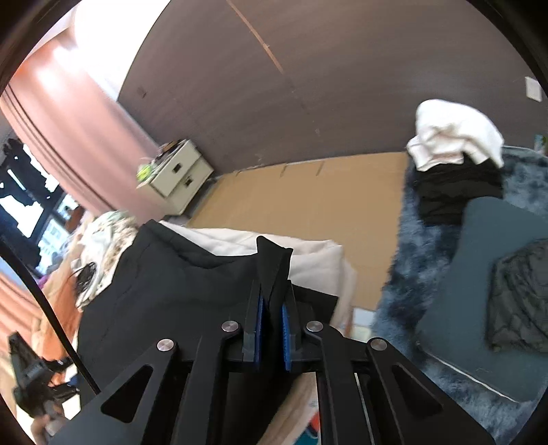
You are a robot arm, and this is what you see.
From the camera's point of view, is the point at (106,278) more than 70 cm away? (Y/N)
N.
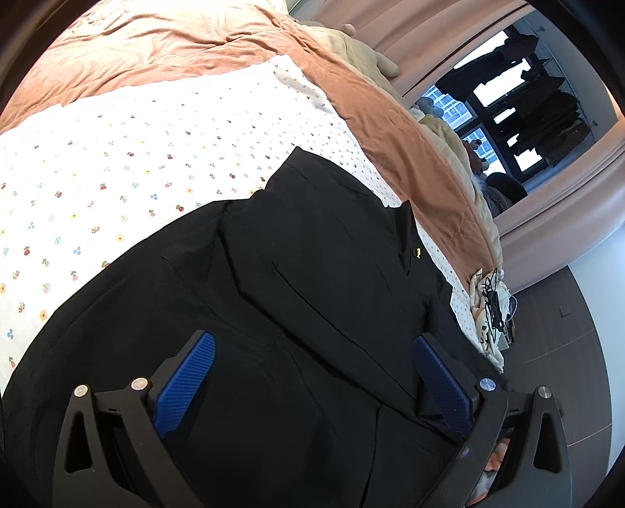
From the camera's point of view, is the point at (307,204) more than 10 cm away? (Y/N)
Y.
